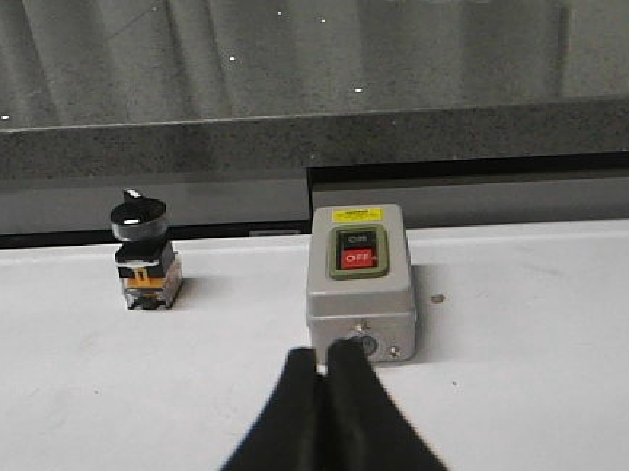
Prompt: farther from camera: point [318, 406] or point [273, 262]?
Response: point [273, 262]

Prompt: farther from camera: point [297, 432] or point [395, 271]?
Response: point [395, 271]

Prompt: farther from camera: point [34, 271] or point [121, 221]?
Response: point [34, 271]

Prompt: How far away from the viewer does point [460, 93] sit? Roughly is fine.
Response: 20 inches

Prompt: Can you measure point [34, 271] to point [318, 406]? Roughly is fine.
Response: 19 inches

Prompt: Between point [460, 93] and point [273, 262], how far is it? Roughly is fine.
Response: 7 inches

